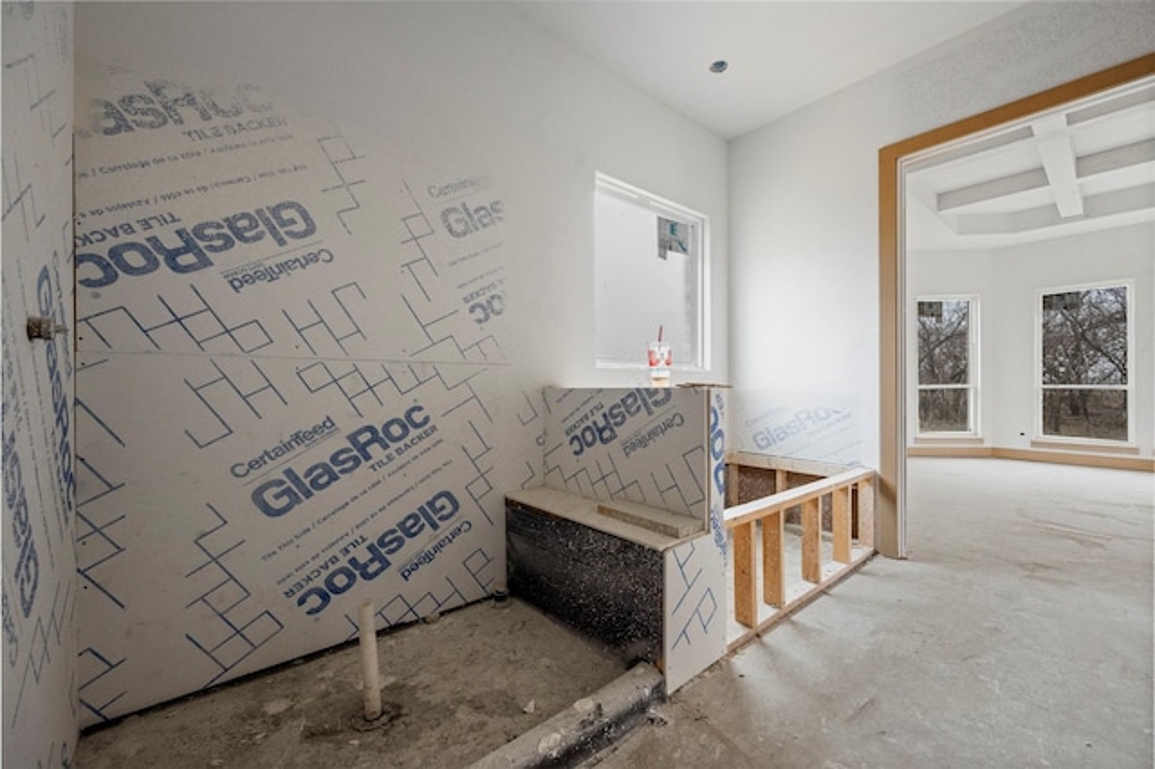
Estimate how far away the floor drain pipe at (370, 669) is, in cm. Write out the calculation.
Edge pixels: (366, 601), (373, 720)
Real size ≈ 32.6 cm
Apparent size = √((373 - 366)² + (720 - 601)²) = 119 px
Focal length ≈ 460 px
Depth = focal length × real size / apparent size = 460 × 32.6 / 119 = 126.0 cm
